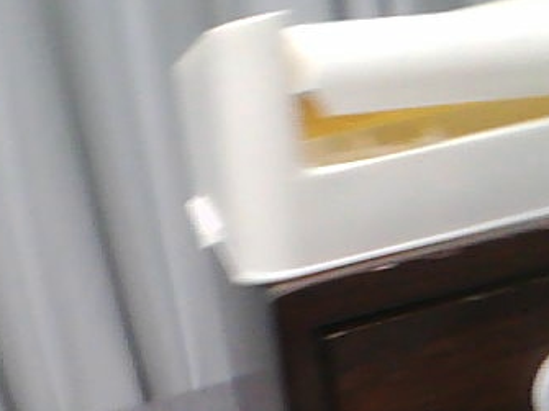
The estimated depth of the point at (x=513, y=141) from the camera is 23.6 centimeters.
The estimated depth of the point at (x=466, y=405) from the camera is 23.7 centimeters.
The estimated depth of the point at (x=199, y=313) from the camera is 78.7 centimeters.
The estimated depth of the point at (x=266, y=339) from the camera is 23.0 centimeters.
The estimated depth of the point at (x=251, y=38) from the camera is 22.7 centimeters.
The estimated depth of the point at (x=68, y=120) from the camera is 72.5 centimeters.
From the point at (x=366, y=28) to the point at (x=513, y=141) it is 5.2 centimeters.
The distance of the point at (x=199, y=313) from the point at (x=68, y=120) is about 22.5 centimeters.
